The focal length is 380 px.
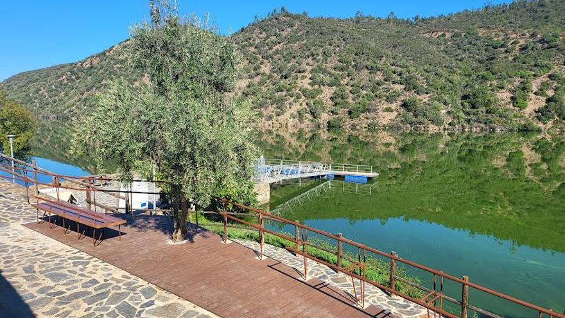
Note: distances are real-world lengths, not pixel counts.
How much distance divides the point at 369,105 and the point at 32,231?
70.7m

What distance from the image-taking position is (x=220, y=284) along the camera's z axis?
310 inches

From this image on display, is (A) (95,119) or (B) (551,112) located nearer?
(A) (95,119)

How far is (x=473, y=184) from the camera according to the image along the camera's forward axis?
32344 mm

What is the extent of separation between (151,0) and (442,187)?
1090 inches

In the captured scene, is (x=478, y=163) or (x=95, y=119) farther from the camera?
(x=478, y=163)

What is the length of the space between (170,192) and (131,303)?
362 cm

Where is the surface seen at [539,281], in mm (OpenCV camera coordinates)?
(9391, 4479, 13992)

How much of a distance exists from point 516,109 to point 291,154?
160ft

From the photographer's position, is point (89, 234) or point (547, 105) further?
point (547, 105)

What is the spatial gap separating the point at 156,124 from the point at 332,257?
6974 millimetres

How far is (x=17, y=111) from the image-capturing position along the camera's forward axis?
103 feet

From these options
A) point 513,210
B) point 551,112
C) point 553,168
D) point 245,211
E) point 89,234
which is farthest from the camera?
point 551,112

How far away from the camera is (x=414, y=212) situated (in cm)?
2392

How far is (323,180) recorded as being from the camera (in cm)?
3556

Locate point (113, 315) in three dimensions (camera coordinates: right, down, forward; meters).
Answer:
(-2.90, 2.70, 6.59)

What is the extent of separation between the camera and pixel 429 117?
2781 inches

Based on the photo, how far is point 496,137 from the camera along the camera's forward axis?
61094 mm

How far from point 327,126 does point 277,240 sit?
63.1 meters

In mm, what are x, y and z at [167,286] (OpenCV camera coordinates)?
(-2306, 2557, 7707)

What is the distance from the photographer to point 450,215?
23.4 m

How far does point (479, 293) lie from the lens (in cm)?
1238

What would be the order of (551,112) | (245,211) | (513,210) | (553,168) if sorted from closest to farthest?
1. (245,211)
2. (513,210)
3. (553,168)
4. (551,112)
